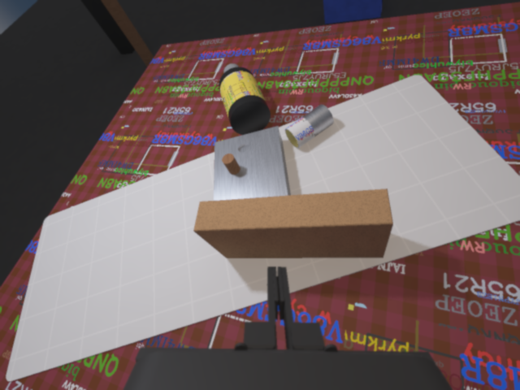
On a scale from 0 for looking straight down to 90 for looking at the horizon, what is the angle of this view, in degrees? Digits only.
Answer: 35
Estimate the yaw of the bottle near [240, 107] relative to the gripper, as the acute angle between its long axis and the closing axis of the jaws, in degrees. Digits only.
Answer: 73
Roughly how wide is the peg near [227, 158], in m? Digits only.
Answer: 0.016
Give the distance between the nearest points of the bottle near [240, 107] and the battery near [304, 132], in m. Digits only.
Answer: 0.041
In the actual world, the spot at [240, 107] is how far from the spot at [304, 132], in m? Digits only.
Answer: 0.097
